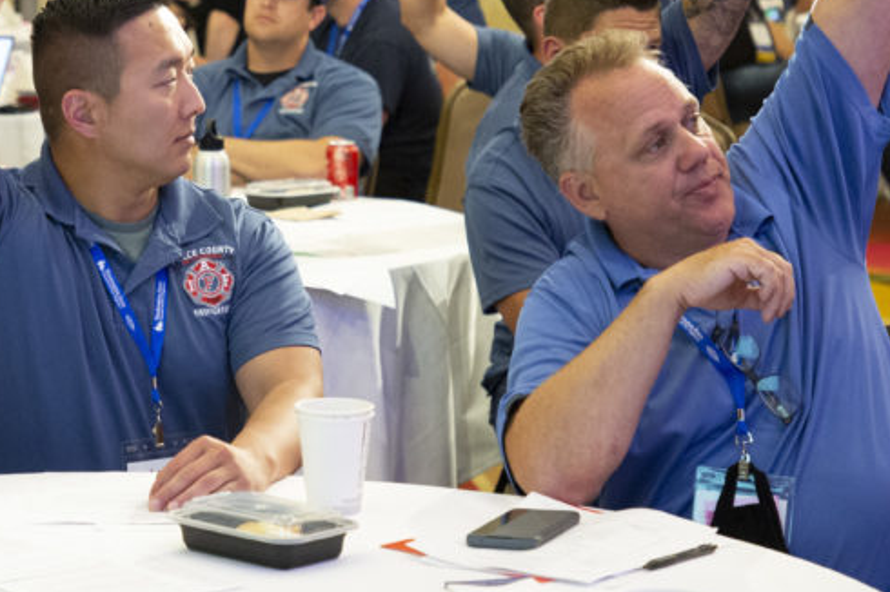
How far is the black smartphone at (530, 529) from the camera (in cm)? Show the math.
Opposite edges: (473, 529), (571, 529)
True size across the view ≈ 10.3 cm
Size in pixels = 571 − 473 = 98 px
Focal length ≈ 1960 px
Depth = focal length × true size / size in pixels = 1960 × 10.3 / 98 = 206.0 cm
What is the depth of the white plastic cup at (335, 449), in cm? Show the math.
Opposite edges: (336, 397), (320, 509)
True size across the view ≈ 12.4 cm
Size in pixels = √((336 − 320)² + (509 − 397)²) = 113 px
Depth = focal length × true size / size in pixels = 1960 × 12.4 / 113 = 215.1 cm
